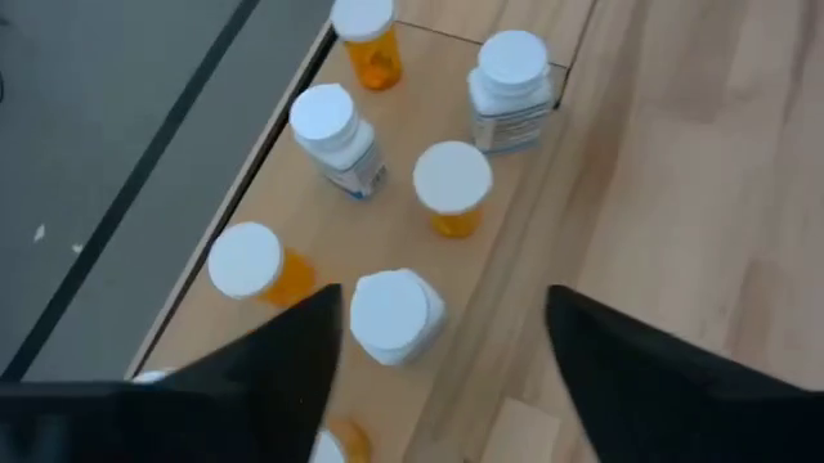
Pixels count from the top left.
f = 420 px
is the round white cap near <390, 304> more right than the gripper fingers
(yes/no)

No

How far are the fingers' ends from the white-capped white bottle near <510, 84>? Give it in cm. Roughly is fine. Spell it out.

Seventeen centimetres

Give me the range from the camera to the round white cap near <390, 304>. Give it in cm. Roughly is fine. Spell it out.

Twenty centimetres

